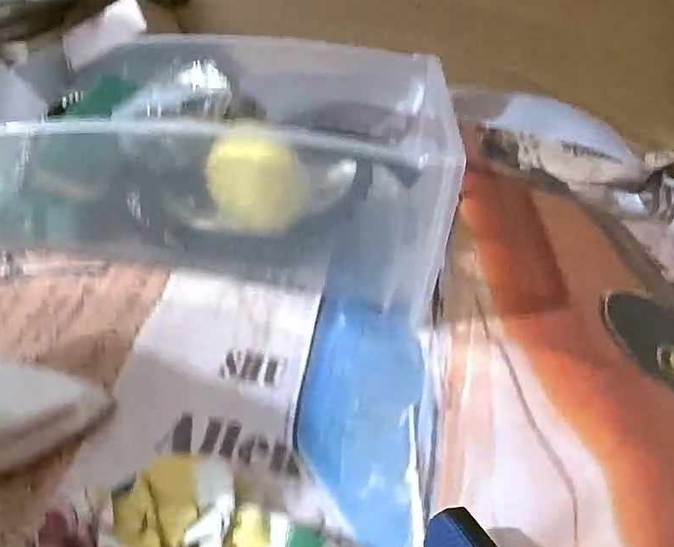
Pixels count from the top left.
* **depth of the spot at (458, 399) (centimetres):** 18.2
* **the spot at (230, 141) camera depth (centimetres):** 18.3
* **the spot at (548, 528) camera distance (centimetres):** 13.4
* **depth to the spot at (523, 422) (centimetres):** 17.3
